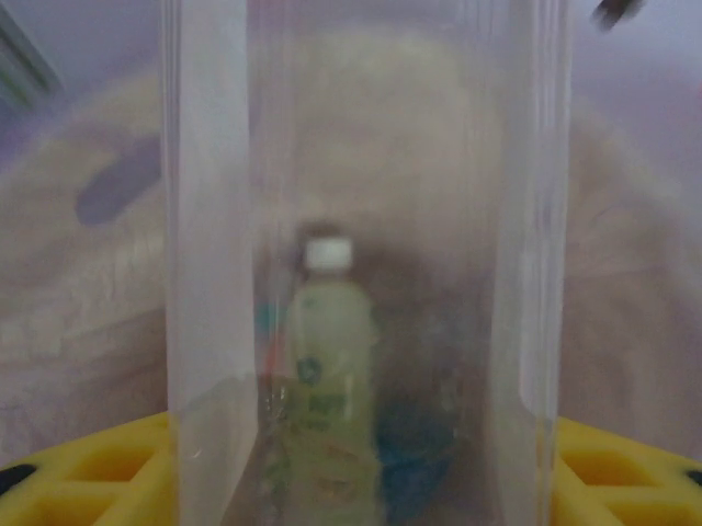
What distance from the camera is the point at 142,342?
235 mm

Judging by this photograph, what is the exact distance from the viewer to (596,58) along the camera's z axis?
13.76 inches

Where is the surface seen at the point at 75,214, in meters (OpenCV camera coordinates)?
(-0.112, -0.020, 0.174)

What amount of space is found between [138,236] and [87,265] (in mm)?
28

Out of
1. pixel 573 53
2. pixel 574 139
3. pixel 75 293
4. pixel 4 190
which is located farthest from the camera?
pixel 573 53

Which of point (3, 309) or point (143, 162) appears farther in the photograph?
point (143, 162)

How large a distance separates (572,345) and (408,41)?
0.518ft

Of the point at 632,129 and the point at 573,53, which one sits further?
the point at 632,129

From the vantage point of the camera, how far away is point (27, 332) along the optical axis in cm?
16.7

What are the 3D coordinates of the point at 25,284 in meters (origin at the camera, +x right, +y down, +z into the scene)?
(-0.125, 0.008, 0.164)

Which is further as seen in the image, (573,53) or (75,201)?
(573,53)

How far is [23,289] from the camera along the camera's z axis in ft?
0.537

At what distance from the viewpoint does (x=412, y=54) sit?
17.8 centimetres

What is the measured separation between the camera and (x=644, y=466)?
2.52 inches

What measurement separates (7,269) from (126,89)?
0.079 meters

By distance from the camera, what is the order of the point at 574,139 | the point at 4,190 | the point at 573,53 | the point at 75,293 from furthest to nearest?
1. the point at 573,53
2. the point at 75,293
3. the point at 574,139
4. the point at 4,190

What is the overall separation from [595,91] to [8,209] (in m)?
0.434

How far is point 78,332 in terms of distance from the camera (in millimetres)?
194

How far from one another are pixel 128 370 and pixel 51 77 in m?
0.300

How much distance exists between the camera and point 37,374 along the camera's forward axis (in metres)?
0.171

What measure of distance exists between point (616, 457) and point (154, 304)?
0.230 meters

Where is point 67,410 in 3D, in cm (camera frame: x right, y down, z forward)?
(-12.1, 6.3, 18.2)

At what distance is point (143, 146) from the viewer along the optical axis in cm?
17.9
